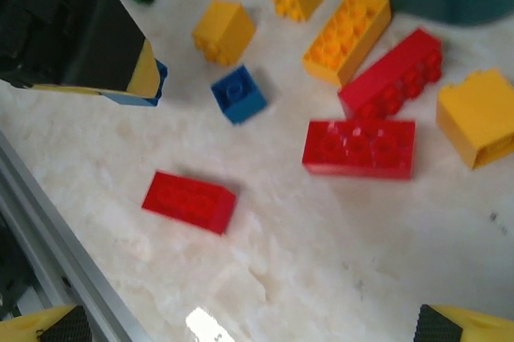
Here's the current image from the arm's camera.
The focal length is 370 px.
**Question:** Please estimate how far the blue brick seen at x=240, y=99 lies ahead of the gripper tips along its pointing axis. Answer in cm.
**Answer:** 20.7 centimetres

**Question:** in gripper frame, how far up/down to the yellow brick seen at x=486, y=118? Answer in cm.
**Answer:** up by 2.2 centimetres

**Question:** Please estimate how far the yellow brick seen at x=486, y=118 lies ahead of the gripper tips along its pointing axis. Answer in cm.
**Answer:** 11.5 centimetres

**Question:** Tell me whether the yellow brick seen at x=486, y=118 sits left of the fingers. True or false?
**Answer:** false

